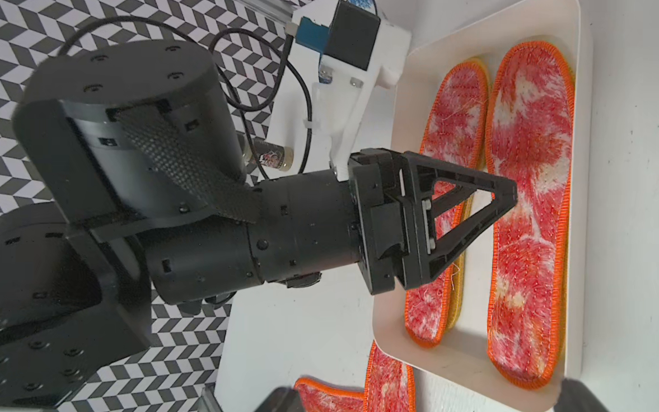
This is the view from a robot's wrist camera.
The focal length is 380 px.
From the viewpoint of this shot, is the spot at pixel (113,397) under 200 centimeters away?
A: Yes
B: No
=> A: Yes
What's the straight distance from the spot at pixel (408,200) over to the spot at pixel (84,173)?
A: 14.7 centimeters
B: 7.3 centimeters
=> A: 14.7 centimeters
Order the spot at pixel (248,252) and the spot at pixel (151,124) by distance to the camera: which is closest?
A: the spot at pixel (248,252)
B: the spot at pixel (151,124)
=> B: the spot at pixel (151,124)
Which has the larger distance to the camera, the spot at pixel (84,173) or the spot at pixel (565,186)?
A: the spot at pixel (565,186)
B: the spot at pixel (84,173)
=> A: the spot at pixel (565,186)
how far is the spot at pixel (562,134) from the spot at pixel (565,186) in real life
A: 5.9 centimeters
B: 3.5 centimeters
=> B: 3.5 centimeters
Depth of the spot at pixel (562,134) from the viewer?
A: 44.0 centimeters
B: 23.6 centimeters
=> B: 23.6 centimeters
dist the spot at pixel (248,252) to the spot at pixel (113,397)?
A: 242.7 centimeters
B: 67.5 centimeters
C: 128.0 centimeters
D: 35.6 centimeters
=> B: 67.5 centimeters
10 centimeters — is the spot at pixel (408,200) closer than that to the camera?
A: No
B: Yes
=> A: No
